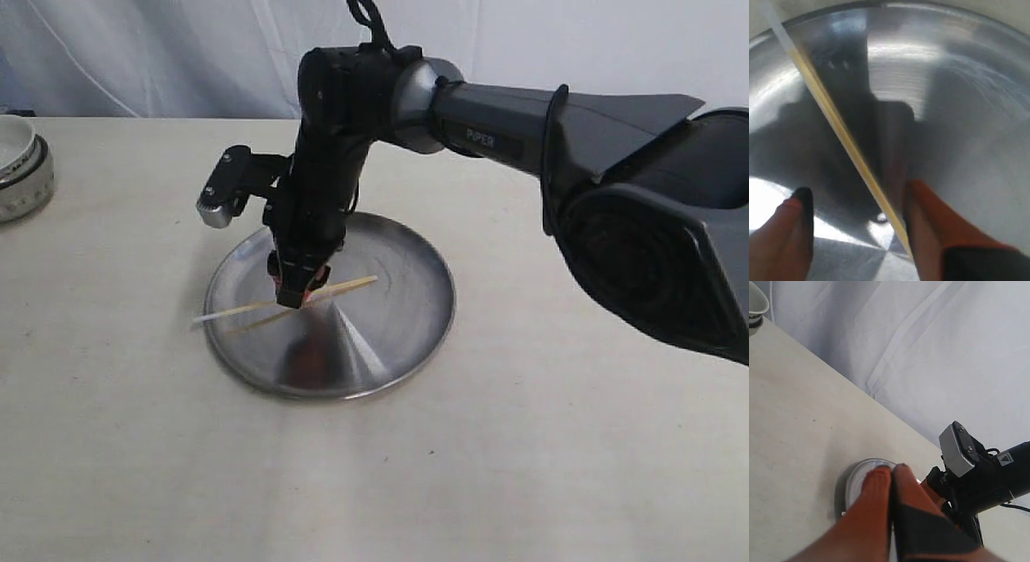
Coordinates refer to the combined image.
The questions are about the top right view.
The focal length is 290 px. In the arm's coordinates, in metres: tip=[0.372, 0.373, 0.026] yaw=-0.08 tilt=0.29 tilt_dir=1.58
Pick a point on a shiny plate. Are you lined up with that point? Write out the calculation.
Shiny plate: pixel (963, 88)
Going straight down, the gripper lands at: (860, 187)
Offset right in the image ≈ 0.053 m
Offset up in the image ≈ 0.053 m
Image right, in the arm's axes = (cos(yaw), sin(yaw)) = (cos(-0.08), sin(-0.08)) = (0.997, -0.080)
Image up, in the arm's axes = (-sin(yaw), cos(yaw)) = (0.080, 0.997)
Move = offset right × image right + offset up × image up = 0.053 × (0.997, -0.080) + 0.053 × (0.080, 0.997) = (0.057, 0.049) m
New position = tip + move = (0.372, 0.373) + (0.057, 0.049) = (0.429, 0.422) m
Length of the move = √(0.057² + 0.049²) = 0.075 m
Lined up (within 0.02 m)? 0.075 ≥ 0.02, so no
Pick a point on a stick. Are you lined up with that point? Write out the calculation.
Stick: pixel (829, 112)
Going straight down, the gripper lands at: (860, 187)
Offset right in the image ≈ -0.017 m
Offset up in the image ≈ 0.040 m
Image right, in the arm's axes = (cos(yaw), sin(yaw)) = (cos(-0.08), sin(-0.08)) = (0.997, -0.080)
Image up, in the arm's axes = (-sin(yaw), cos(yaw)) = (0.080, 0.997)
Move = offset right × image right + offset up × image up = -0.017 × (0.997, -0.080) + 0.040 × (0.080, 0.997) = (-0.014, 0.041) m
New position = tip + move = (0.372, 0.373) + (-0.014, 0.041) = (0.358, 0.414) m
Length of the move = √((-0.014)² + 0.041²) = 0.043 m
Lined up (within 0.02 m)? 0.043 ≥ 0.02, so no
